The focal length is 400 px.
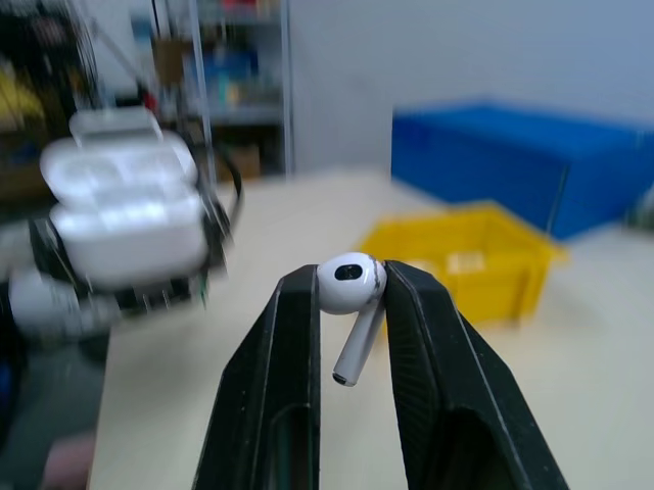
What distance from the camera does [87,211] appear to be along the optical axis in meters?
0.14

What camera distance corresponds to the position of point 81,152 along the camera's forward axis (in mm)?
151

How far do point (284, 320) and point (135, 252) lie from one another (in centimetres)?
9.6

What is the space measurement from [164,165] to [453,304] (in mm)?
125

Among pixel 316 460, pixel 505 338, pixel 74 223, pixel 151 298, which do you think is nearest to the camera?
pixel 316 460

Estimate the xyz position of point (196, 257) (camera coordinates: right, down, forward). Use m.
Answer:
(-0.049, 0.005, 0.158)

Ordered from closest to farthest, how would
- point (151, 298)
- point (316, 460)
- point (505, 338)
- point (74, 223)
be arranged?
point (316, 460) → point (74, 223) → point (151, 298) → point (505, 338)

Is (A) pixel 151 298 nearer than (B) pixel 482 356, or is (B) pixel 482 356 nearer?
(B) pixel 482 356

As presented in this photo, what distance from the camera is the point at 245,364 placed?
0.07 metres

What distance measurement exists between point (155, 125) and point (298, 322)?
0.17 meters

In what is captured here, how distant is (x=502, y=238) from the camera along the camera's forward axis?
47.1cm

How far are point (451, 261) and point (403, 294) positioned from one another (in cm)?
43.6

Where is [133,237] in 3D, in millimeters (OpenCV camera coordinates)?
(-67, -2, 141)

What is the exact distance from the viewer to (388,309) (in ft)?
0.30

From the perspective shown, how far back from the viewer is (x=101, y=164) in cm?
14.6

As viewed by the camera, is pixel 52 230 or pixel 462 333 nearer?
pixel 462 333

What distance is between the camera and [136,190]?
0.484 feet

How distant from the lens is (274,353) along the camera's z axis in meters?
0.07

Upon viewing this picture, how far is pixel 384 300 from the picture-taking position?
9.6cm

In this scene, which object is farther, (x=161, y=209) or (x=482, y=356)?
(x=161, y=209)

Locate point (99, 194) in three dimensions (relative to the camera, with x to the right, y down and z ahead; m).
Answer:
(-0.079, -0.018, 0.142)

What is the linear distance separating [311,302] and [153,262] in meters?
0.10

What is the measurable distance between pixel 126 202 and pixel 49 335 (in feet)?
0.82
